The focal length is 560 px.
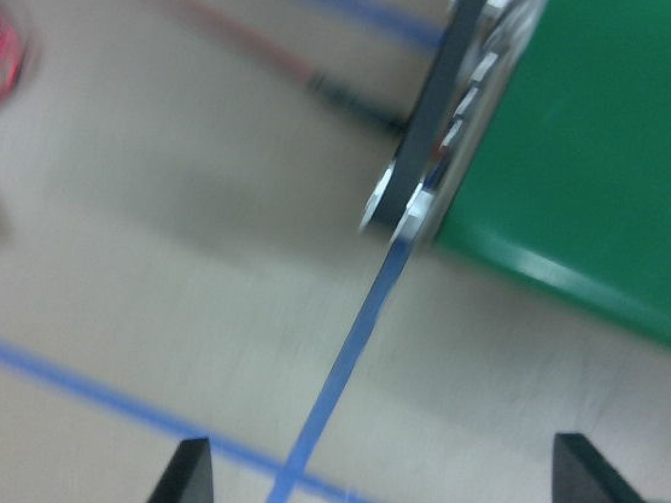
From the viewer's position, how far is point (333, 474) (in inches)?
11.42

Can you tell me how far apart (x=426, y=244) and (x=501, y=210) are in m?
0.030

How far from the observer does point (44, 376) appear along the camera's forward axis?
0.285 meters

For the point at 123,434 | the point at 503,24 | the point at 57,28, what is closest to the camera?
the point at 503,24

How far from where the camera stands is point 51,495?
292 millimetres

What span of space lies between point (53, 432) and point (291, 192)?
0.572 feet

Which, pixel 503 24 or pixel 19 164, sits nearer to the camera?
pixel 503 24

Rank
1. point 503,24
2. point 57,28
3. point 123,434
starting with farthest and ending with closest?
point 123,434, point 57,28, point 503,24

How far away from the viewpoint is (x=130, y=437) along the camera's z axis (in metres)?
0.288

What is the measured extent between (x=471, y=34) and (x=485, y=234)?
0.081 metres

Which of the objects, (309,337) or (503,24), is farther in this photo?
(309,337)

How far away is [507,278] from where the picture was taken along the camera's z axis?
0.695ft

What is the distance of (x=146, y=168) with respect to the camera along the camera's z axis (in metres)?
0.273

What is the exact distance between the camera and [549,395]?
28.5cm

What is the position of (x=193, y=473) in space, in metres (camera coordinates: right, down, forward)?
(-0.033, 0.051, 0.129)

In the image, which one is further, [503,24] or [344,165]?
[344,165]

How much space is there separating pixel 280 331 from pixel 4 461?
0.160 meters

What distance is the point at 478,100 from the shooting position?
0.670ft

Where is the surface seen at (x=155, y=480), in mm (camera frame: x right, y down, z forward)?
(-94, 119, 291)

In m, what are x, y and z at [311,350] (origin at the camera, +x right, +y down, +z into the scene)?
(-0.012, 0.050, 0.283)

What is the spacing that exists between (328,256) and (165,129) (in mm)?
100

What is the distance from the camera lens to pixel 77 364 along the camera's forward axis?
11.19 inches

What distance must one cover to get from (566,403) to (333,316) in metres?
0.127
